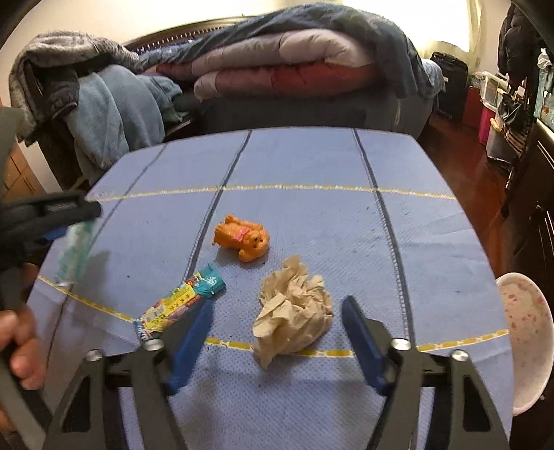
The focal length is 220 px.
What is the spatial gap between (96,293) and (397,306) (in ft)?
0.87

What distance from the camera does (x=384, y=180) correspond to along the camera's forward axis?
224 mm

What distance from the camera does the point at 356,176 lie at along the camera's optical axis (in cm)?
23.2

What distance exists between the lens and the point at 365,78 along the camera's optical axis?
1.148 ft

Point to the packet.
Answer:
(73, 253)

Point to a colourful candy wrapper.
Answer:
[181, 306]

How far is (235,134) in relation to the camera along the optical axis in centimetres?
34.1

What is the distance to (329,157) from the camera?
0.859 feet

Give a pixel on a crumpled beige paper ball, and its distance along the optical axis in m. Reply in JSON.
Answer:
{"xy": [292, 312], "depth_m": 0.102}

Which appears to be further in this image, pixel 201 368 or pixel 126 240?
pixel 126 240

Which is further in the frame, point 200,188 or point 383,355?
point 200,188

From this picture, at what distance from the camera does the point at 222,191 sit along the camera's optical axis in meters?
0.24

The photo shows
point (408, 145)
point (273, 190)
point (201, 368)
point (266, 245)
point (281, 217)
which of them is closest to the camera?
point (201, 368)

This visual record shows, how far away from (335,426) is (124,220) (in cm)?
29.4

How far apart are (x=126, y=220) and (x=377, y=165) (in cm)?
31.0

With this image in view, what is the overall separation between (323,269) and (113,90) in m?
0.71

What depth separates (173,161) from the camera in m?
0.31

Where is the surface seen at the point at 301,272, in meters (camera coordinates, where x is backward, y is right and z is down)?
(-0.138, 0.015, 0.030)

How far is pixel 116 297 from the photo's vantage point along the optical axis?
15.7cm

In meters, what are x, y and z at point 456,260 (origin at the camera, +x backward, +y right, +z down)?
(-0.145, 0.156, 0.028)
